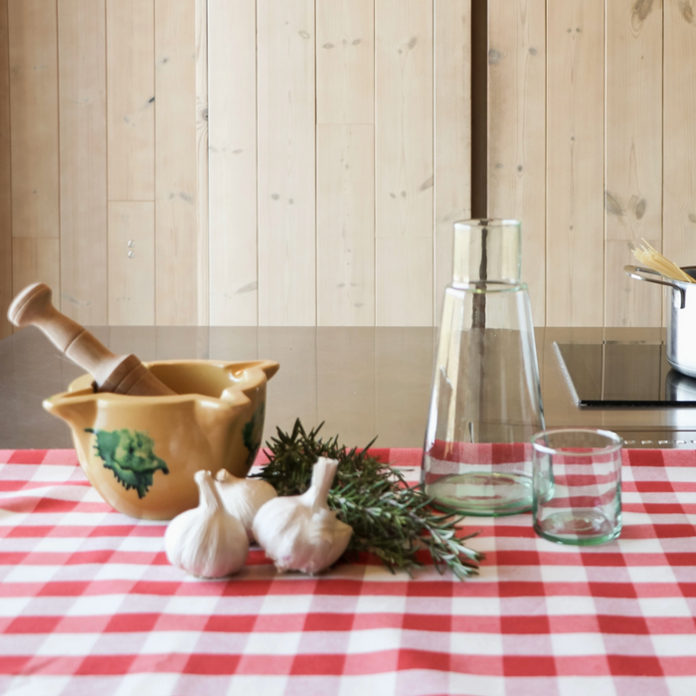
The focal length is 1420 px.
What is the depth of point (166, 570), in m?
0.991
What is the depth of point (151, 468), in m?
1.036
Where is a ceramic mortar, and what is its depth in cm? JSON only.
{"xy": [167, 432], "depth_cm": 102.9}
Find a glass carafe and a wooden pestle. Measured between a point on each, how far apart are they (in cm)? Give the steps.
Glass carafe: pixel (484, 379), depth: about 106.7 cm
Wooden pestle: pixel (85, 346), depth: about 108.7 cm
Offset across the image: about 30.4 cm
Depth offset = 108.7 - 106.7 = 2.0 cm
Distance = sqrt(offset across the image^2 + depth offset^2) = sqrt(30.4^2 + 2.0^2) = 30.5 cm
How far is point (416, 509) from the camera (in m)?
1.004
